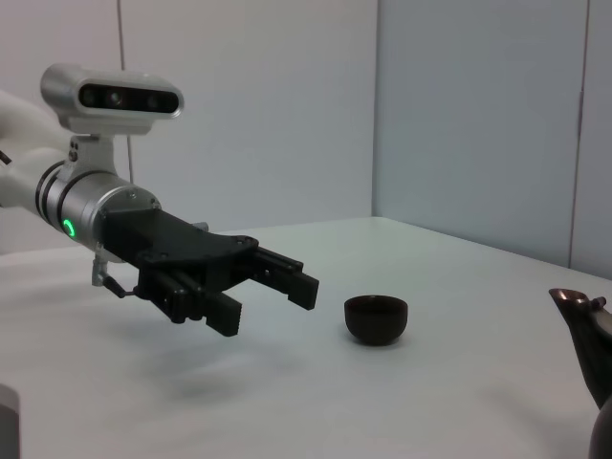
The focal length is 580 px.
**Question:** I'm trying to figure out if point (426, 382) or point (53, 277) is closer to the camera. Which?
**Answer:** point (426, 382)

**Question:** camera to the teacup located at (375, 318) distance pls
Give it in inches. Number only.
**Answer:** 17.6

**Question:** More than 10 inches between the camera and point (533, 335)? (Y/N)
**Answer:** Y.

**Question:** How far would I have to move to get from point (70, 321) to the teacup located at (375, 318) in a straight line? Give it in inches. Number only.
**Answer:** 10.4

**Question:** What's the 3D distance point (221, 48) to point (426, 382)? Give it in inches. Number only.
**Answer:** 22.9

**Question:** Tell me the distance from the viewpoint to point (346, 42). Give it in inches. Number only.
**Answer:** 35.4

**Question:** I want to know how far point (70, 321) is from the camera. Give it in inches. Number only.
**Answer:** 19.9

